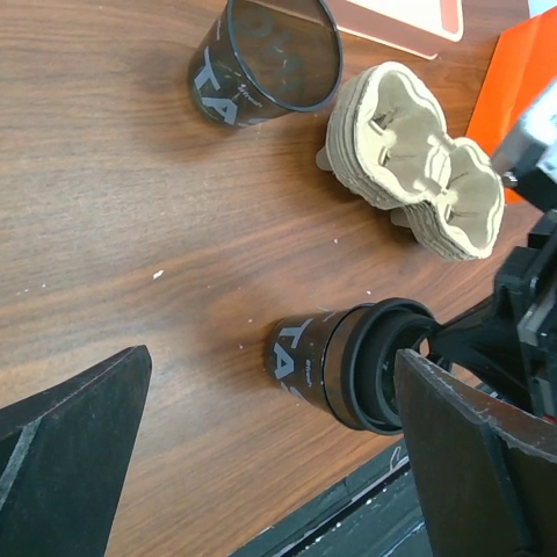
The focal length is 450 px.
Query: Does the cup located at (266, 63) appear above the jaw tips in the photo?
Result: yes
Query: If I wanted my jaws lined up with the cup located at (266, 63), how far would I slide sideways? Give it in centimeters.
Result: 1.2 centimeters left
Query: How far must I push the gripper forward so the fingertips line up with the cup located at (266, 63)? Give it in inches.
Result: 11.0 inches
